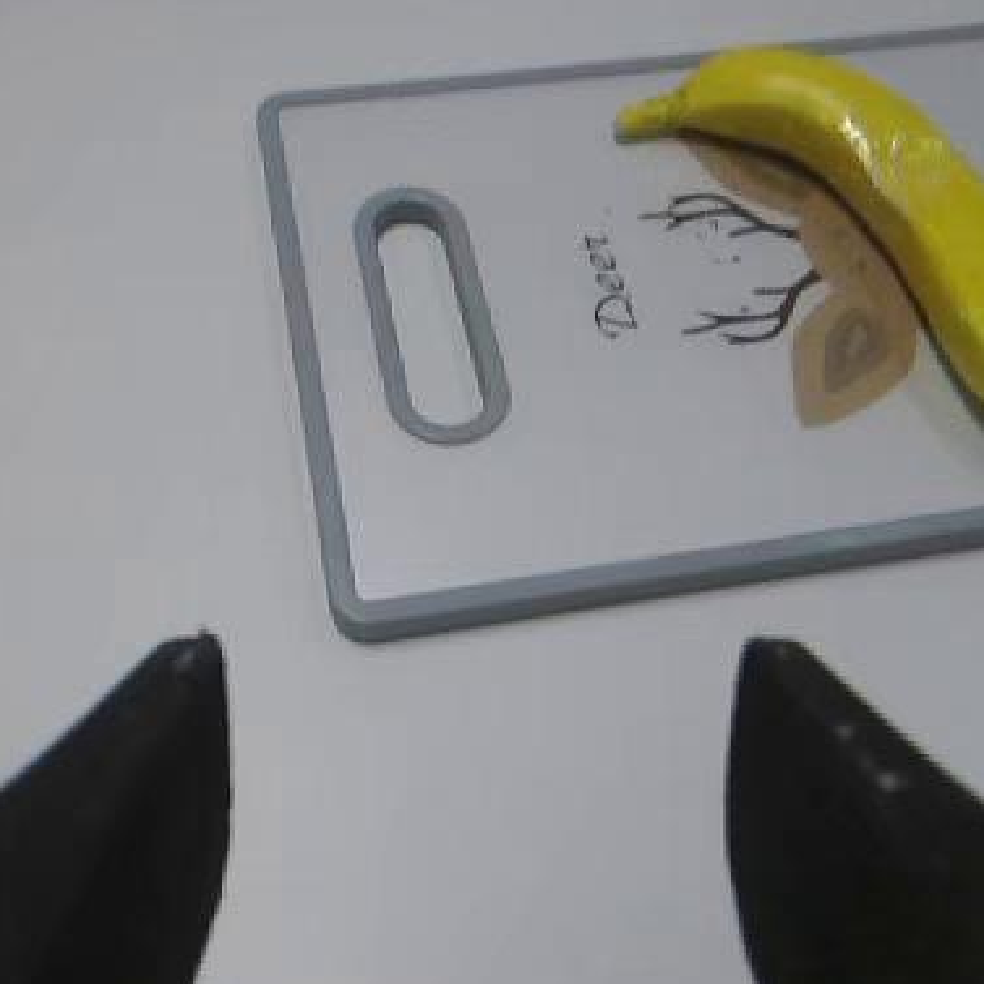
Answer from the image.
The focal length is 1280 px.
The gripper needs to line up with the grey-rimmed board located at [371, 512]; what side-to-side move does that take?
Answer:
0.029 metres to the left or so.
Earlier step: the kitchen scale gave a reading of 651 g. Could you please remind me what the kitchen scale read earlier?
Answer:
The kitchen scale read 651 g.
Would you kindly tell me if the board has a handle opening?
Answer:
Yes, it does.
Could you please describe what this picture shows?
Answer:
A yellow banana lies on a white cutting board with a grey rim and a printed deer design, on a pale surface, with two dark gripper fingers in the foreground.
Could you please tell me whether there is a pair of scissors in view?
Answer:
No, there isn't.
